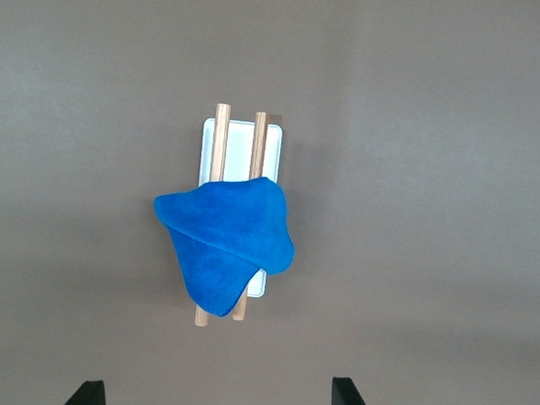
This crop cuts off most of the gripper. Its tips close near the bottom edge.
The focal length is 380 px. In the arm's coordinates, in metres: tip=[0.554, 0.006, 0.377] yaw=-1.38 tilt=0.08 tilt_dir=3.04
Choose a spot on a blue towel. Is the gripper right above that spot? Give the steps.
Blue towel: pixel (227, 229)
Going straight down, the gripper lands at: (241, 259)
Gap right in the picture ≈ -0.012 m
Gap up in the picture ≈ 0.036 m
Picture right, in the arm's axes = (cos(yaw), sin(yaw)) = (cos(-1.38), sin(-1.38)) = (0.190, -0.982)
Picture up, in the arm's axes = (-sin(yaw), cos(yaw)) = (0.982, 0.190)
Move = gap right · picture right + gap up · picture up = -0.012 · (0.190, -0.982) + 0.036 · (0.982, 0.190) = (0.033, 0.019) m
Target = tip + move = (0.554, 0.006) + (0.033, 0.019) = (0.587, 0.025) m
Distance to move = √(0.033² + 0.019²) = 0.038 m
Lined up (within 0.02 m)? 0.038 ≥ 0.02, so no
